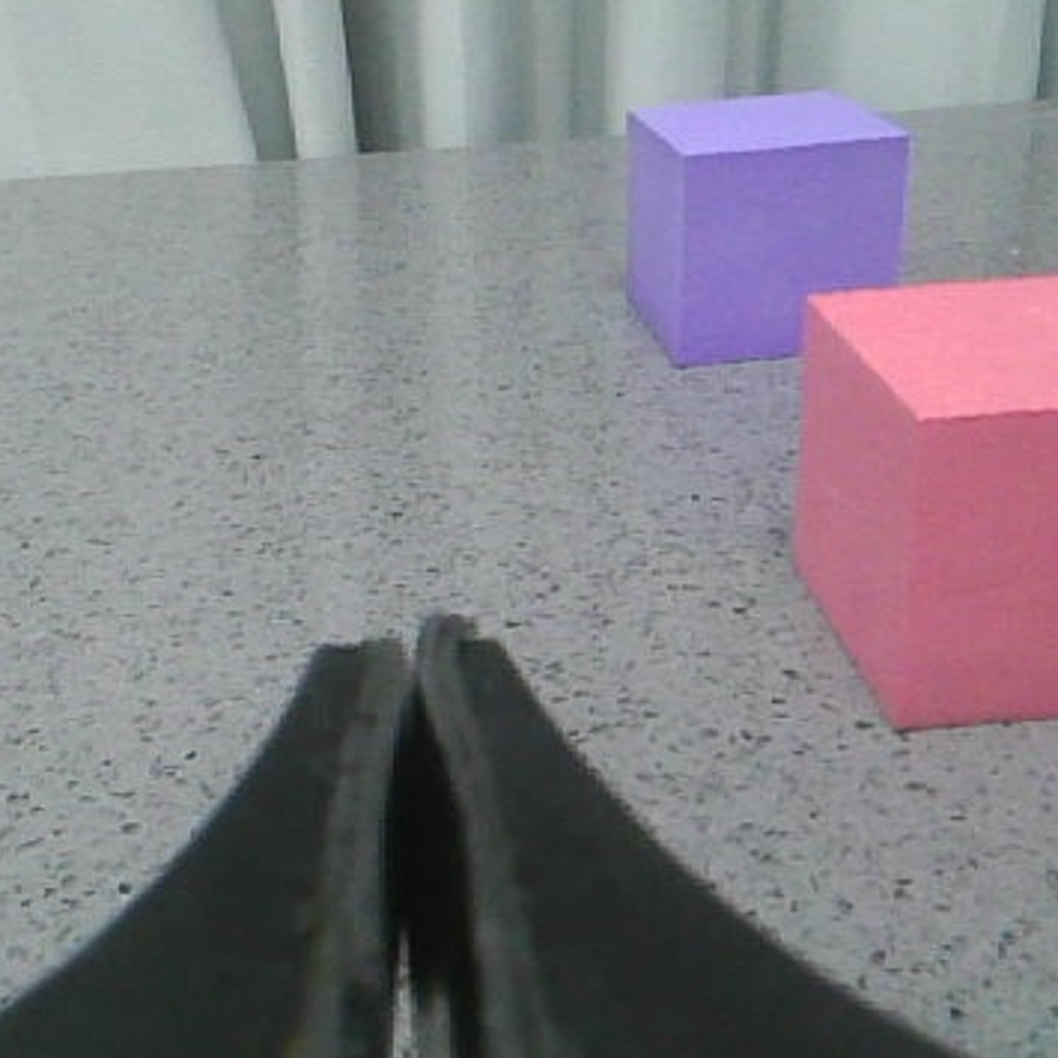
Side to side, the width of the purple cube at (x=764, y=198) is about 7.7 centimetres.
